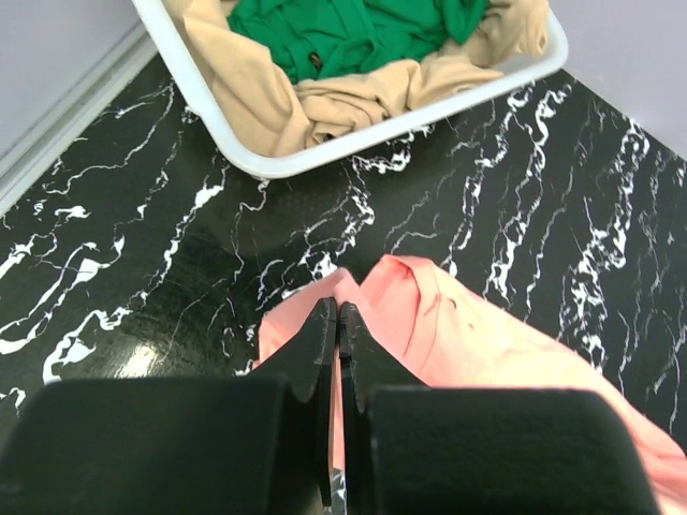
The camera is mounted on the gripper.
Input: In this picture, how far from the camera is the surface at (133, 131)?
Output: ~14.1 inches
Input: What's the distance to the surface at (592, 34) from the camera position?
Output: ~19.3 inches
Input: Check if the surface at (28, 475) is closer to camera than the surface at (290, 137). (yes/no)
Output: Yes
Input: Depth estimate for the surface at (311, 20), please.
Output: ~15.1 inches
